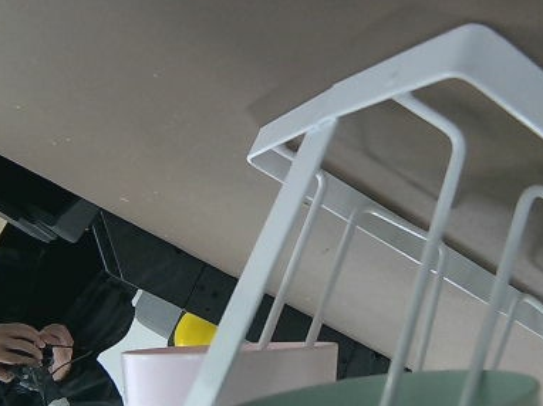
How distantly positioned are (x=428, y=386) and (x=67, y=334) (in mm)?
1473

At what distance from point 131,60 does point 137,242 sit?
1.171 ft

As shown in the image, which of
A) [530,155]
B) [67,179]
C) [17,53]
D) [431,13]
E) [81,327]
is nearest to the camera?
[431,13]

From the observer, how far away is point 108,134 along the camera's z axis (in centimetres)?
36.0

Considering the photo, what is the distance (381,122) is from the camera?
0.213 m

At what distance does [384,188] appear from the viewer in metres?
0.263

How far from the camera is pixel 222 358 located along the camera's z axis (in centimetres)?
18.3

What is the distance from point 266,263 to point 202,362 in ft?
0.125

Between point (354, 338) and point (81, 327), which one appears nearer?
point (354, 338)

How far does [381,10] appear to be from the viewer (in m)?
0.160

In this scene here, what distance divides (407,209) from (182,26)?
0.394ft

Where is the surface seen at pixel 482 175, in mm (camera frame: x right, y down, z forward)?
(70, -9, 216)

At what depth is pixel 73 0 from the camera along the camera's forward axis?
22.9 cm

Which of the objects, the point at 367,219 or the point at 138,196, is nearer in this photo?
the point at 367,219

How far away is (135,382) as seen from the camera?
8.30 inches

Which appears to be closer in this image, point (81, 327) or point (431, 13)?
point (431, 13)

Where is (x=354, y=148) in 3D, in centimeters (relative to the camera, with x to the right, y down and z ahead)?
(3.0, -2.0, 23.9)

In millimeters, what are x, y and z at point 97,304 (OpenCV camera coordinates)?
(-420, 246, 1618)

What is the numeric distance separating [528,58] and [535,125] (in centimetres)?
1.6

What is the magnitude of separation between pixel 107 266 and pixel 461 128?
45.2cm

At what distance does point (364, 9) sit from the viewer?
16.2 cm

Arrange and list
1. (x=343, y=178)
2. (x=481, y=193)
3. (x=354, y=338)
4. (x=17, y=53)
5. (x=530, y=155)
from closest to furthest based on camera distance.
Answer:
(x=530, y=155) → (x=481, y=193) → (x=343, y=178) → (x=17, y=53) → (x=354, y=338)

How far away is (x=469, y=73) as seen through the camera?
0.477 ft
